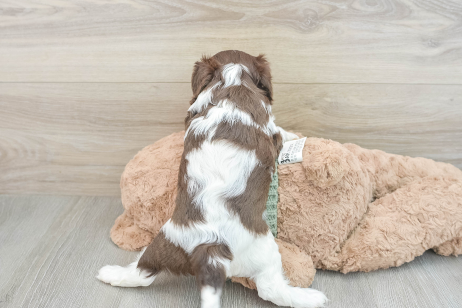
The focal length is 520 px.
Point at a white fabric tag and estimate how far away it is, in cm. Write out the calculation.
Pixel: (292, 152)
Edge pixels: (279, 164), (306, 137)
Apparent span = sqrt((306 - 279)^2 + (164 - 137)^2) = 38 px
Real span ≈ 4.5 cm
Depth = focal length * real span / apparent span = 520 * 4.5 / 38 = 61.6 cm
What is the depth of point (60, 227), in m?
0.734
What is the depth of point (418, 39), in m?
0.694
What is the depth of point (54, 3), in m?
0.701
